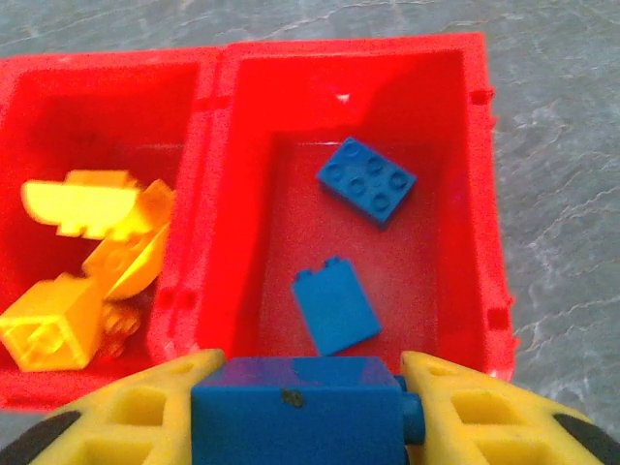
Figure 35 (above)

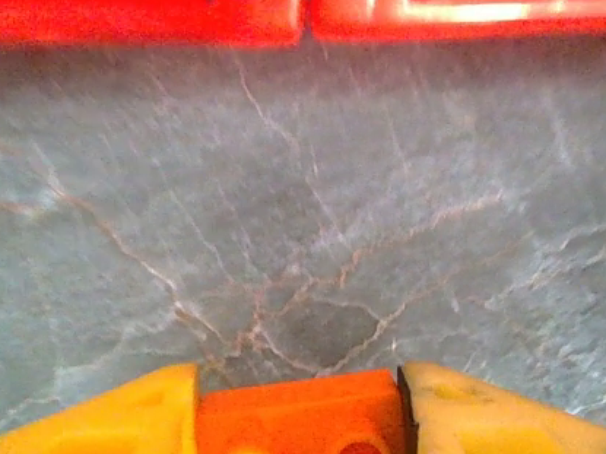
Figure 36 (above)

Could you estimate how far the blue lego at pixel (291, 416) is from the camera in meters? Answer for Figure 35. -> Its depth is about 0.068 m.
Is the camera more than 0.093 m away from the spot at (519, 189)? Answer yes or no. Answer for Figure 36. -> Yes.
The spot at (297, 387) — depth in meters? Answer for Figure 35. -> Close to 0.068 m.
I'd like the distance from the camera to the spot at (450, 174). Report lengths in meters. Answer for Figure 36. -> The spot at (450, 174) sits about 0.130 m away.
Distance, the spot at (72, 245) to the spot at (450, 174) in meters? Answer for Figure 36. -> Looks like 0.085 m.
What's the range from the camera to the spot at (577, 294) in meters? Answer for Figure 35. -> Close to 0.198 m.
